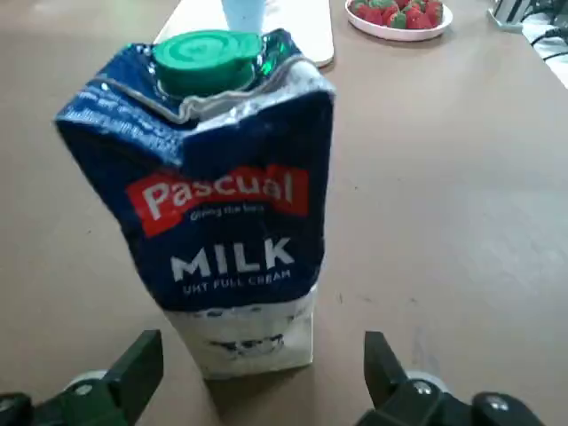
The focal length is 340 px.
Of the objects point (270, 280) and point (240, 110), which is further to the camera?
point (270, 280)

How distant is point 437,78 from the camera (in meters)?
0.481

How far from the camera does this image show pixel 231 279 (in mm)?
132

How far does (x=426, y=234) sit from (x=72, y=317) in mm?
290

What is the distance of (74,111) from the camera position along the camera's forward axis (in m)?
0.076

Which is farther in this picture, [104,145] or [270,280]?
[270,280]

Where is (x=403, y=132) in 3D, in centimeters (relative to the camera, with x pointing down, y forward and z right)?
(-9.5, 39.8, 13.7)

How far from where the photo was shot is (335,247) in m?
0.292

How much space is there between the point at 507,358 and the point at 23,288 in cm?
35.6

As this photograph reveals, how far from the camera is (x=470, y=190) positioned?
1.116 feet

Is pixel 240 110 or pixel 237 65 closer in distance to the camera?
pixel 240 110

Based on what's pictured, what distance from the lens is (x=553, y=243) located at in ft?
0.987

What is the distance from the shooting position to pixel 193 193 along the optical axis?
10.5 centimetres

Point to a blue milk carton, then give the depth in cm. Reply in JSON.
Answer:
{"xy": [221, 204], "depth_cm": 11.0}

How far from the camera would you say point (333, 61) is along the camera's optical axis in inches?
19.82

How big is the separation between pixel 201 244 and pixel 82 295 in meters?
0.192

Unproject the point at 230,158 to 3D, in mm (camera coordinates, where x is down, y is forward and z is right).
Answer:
(-14, 85, -14)

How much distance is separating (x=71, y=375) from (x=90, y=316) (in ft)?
0.132
